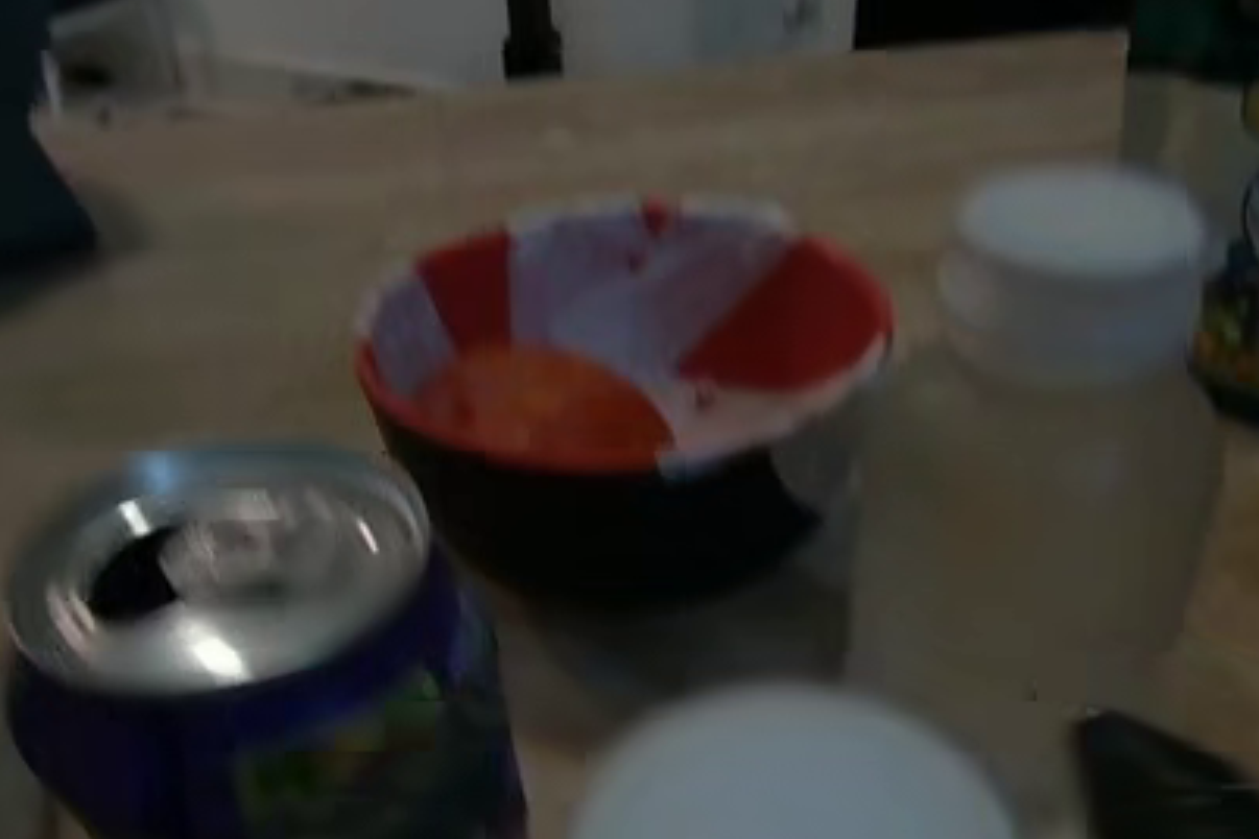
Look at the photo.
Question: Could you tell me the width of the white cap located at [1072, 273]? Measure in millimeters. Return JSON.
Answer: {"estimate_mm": 39}

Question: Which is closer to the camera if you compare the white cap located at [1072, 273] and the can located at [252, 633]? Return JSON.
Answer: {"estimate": "can"}

